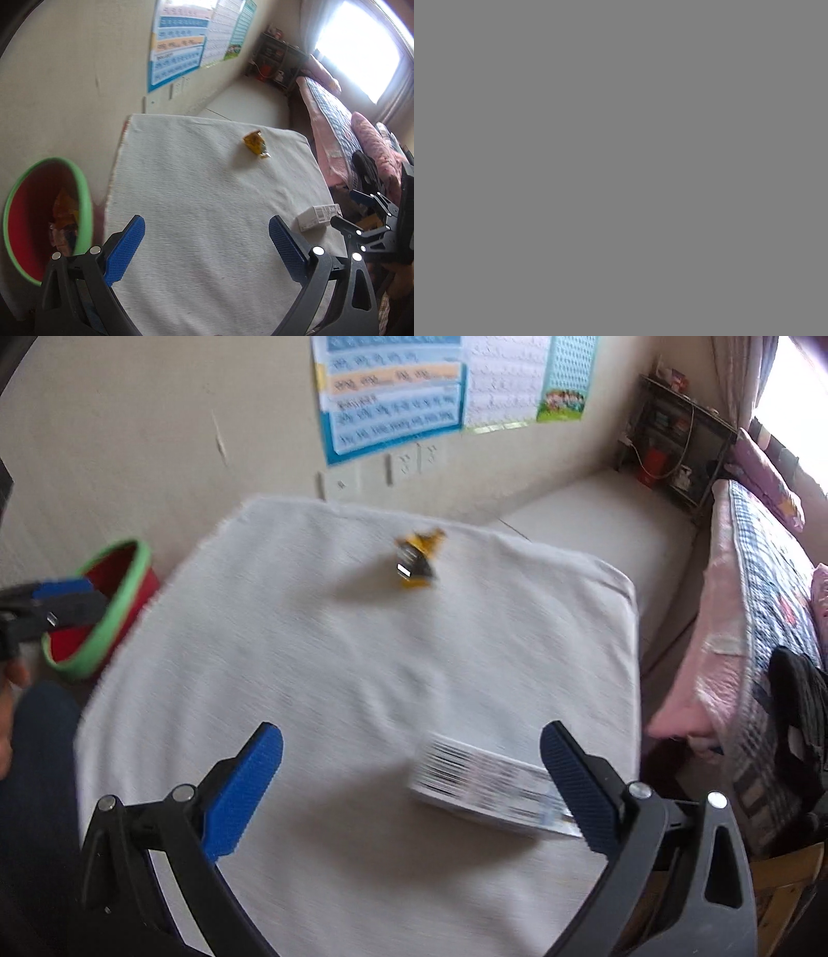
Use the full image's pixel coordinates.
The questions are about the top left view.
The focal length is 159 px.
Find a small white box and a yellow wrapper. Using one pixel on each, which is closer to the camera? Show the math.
Small white box: pixel (317, 217), depth: about 23.9 cm
Yellow wrapper: pixel (255, 143), depth: about 34.6 cm
Comparison: 23.9 < 34.6
Answer: small white box
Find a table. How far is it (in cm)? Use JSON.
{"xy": [197, 197], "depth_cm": 26.9}
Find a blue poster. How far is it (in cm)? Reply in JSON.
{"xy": [178, 49], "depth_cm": 47.7}
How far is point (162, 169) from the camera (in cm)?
28.1
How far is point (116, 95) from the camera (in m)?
0.364
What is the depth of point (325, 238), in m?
0.279
